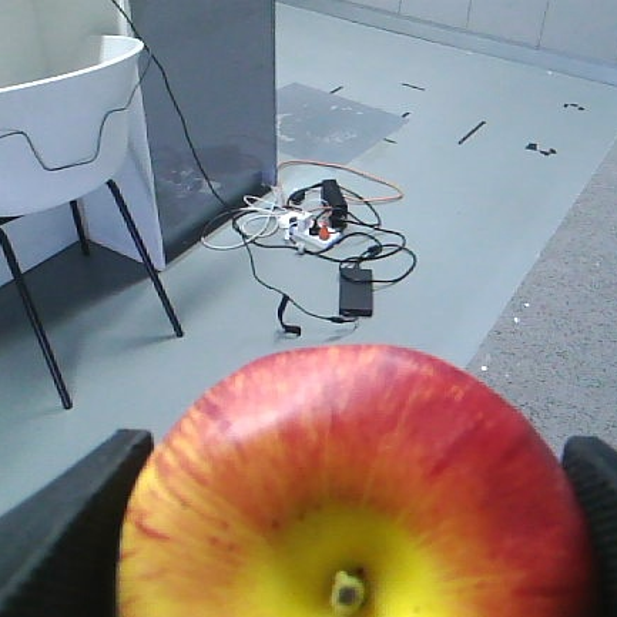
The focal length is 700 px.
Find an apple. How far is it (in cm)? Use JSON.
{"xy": [352, 509], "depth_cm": 9.5}
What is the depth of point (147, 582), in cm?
9.2
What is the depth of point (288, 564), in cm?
9.3
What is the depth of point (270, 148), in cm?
248.1
